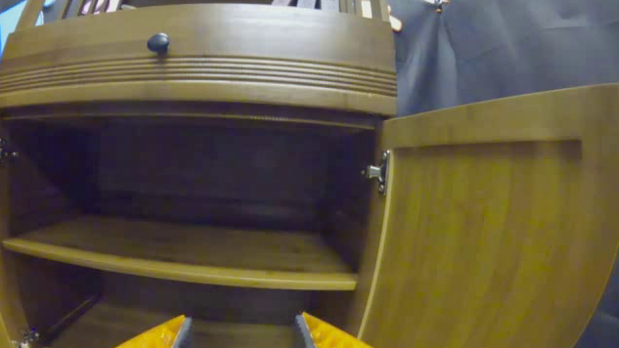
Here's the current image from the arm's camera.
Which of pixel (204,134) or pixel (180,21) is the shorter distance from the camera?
Pixel (180,21)
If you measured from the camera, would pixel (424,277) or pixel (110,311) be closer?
Pixel (424,277)
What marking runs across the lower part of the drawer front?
Several parallel horizontal grooves run across it.
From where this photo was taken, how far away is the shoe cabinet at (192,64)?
31.7cm
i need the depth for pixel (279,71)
33.4cm
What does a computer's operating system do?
It manages the computer's hardware and lets other programs run.
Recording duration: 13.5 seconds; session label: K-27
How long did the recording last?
13.5 seconds
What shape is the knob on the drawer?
The knob is rounded.
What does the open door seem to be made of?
Wood
